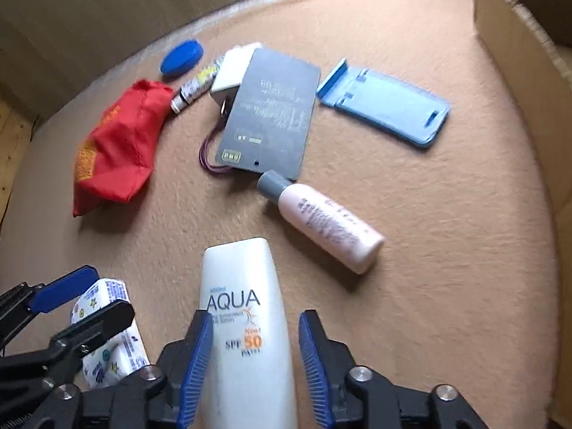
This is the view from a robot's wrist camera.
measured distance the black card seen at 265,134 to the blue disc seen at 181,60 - 163 millimetres
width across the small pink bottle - 20 millimetres
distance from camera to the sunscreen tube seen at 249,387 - 114 millimetres
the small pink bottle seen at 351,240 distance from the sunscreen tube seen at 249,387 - 77 millimetres
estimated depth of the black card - 166 millimetres
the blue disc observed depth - 244 millimetres
